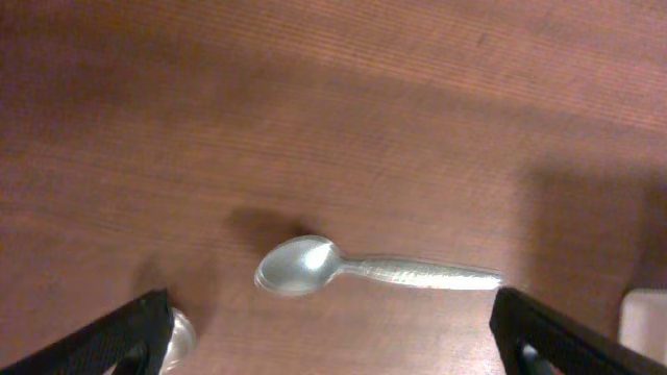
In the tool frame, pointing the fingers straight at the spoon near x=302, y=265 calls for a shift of 1.5 centimeters to the left and 3.6 centimeters down.
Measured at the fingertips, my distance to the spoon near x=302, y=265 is 7.5 centimeters.
